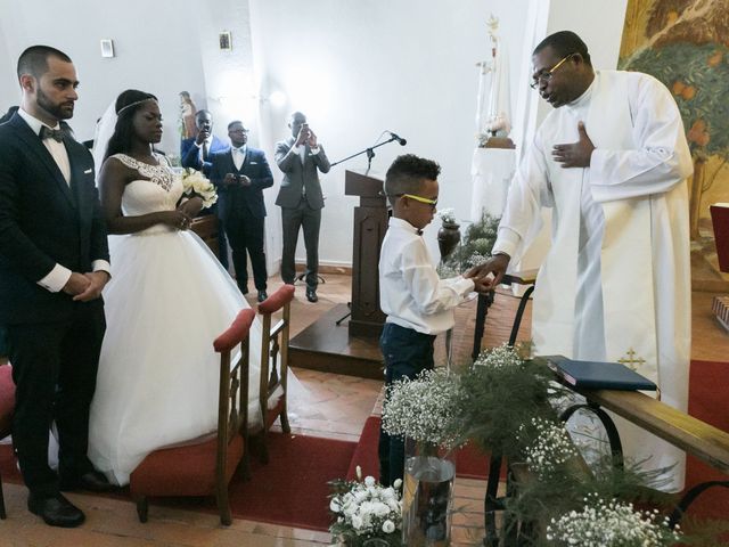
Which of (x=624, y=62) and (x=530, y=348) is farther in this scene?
(x=624, y=62)

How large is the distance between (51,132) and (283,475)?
1977mm

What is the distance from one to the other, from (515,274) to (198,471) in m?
1.90

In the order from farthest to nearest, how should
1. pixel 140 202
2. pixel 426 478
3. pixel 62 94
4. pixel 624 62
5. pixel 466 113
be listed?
1. pixel 466 113
2. pixel 624 62
3. pixel 140 202
4. pixel 62 94
5. pixel 426 478

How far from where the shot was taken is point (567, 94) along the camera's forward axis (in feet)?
6.73

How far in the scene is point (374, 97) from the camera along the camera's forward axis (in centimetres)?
650

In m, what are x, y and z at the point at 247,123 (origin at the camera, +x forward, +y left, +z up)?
(6.26, 1.50, 1.92)

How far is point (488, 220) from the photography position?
459cm

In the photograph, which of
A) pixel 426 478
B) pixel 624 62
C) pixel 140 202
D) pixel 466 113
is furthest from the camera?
pixel 466 113

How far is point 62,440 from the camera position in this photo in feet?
7.61

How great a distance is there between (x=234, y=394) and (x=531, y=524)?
61.0 inches

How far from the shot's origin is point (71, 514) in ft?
7.20

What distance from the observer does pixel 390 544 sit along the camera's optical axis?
1.29 m

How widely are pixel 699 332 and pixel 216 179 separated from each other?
16.6 ft

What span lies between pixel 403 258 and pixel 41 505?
6.42 feet

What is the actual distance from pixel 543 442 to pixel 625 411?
26cm

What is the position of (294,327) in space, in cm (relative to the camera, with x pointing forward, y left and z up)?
(485, 70, -54)

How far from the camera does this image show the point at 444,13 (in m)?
6.05

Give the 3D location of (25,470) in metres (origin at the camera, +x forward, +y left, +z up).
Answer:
(2.14, 1.48, -0.86)

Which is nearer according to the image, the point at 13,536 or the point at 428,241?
the point at 13,536

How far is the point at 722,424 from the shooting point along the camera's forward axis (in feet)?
8.98

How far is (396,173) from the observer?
6.41 feet

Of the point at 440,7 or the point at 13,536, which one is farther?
the point at 440,7
